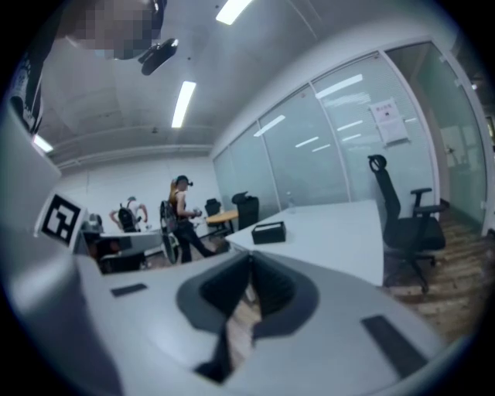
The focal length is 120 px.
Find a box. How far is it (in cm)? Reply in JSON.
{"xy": [268, 232], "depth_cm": 66.8}
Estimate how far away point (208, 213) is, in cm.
335.4
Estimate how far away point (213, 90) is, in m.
1.90
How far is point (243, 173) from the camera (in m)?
2.58
